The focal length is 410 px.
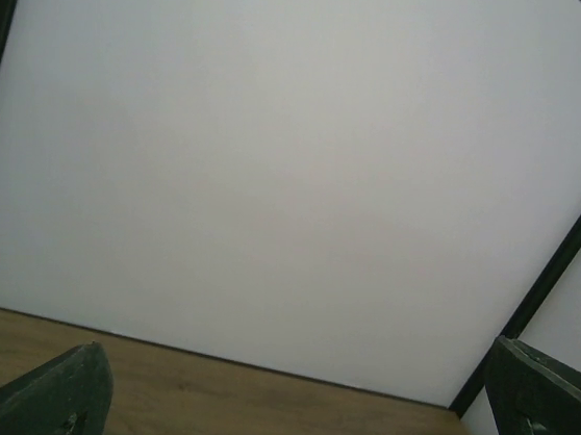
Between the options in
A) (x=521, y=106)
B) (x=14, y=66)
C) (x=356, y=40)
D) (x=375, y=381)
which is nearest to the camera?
(x=14, y=66)

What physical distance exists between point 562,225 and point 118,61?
39.71 inches

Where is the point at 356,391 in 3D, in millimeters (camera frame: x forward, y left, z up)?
(948, -155, -408)

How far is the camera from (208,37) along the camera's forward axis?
0.648 meters

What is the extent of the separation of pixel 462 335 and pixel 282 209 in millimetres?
595

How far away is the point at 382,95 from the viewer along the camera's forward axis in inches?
29.28

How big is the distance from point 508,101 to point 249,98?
521mm

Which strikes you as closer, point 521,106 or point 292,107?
point 292,107

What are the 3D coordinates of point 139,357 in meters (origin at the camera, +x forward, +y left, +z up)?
(0.745, 0.276, -0.256)

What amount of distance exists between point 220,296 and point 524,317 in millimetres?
756

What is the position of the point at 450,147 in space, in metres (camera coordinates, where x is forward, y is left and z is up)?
(0.814, -0.322, 0.141)

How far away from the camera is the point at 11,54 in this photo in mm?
599

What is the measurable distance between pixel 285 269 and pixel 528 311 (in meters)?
0.641

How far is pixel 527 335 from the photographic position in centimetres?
101.2

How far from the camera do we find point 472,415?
106.5 cm

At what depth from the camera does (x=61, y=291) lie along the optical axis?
74.5 centimetres

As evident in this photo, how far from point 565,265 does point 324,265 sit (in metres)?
0.611

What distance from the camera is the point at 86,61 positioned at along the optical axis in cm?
62.3

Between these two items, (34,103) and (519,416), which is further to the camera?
(34,103)

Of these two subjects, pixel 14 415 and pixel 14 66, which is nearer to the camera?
pixel 14 415

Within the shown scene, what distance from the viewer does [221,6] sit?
0.635 m

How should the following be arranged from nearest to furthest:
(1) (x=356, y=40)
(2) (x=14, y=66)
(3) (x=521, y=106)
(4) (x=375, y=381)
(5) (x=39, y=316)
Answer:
(2) (x=14, y=66) → (1) (x=356, y=40) → (5) (x=39, y=316) → (3) (x=521, y=106) → (4) (x=375, y=381)

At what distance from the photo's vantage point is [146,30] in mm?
624
